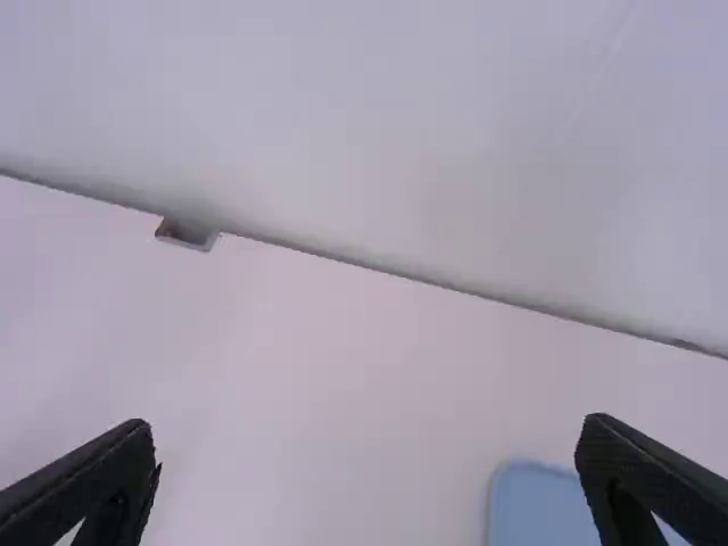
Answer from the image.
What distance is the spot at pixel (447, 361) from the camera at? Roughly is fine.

That's 44 cm.

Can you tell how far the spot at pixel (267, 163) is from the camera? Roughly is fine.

Somewhere near 43 cm.

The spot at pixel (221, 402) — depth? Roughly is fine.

It's 40 cm away.

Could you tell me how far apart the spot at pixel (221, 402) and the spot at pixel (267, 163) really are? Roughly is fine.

My estimate is 23 cm.

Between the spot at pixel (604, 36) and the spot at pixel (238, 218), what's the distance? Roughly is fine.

Roughly 38 cm in a straight line.

